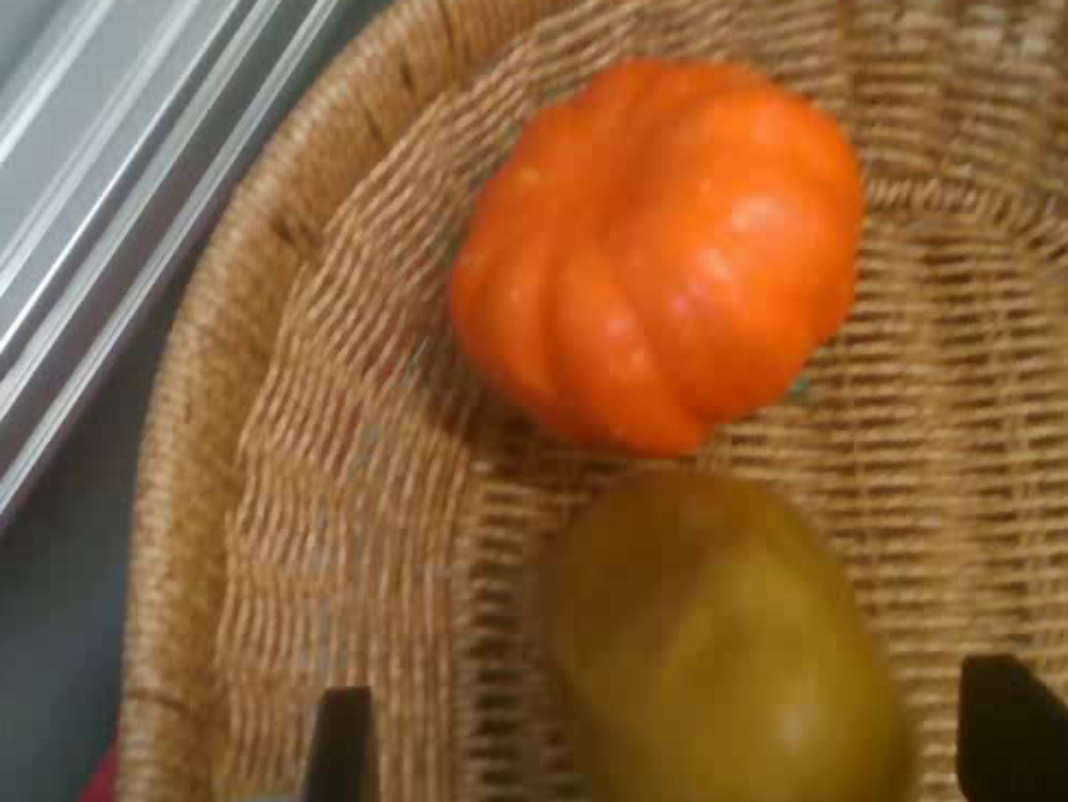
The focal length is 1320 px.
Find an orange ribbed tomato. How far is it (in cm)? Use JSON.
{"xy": [658, 243], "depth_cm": 24.2}
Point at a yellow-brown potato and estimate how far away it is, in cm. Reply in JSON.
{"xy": [728, 689], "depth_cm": 23.0}
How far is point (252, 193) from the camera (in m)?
0.265
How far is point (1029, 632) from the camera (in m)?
0.266
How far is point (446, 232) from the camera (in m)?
0.298
